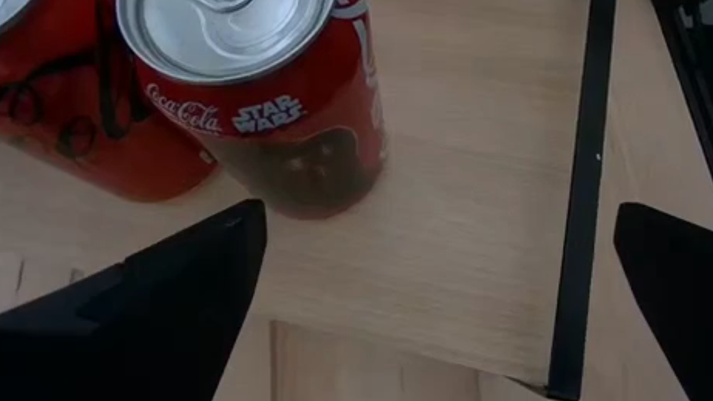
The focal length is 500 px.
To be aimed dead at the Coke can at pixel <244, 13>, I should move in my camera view up.
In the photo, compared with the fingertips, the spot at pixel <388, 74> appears higher.
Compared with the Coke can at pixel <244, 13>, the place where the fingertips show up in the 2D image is lower.
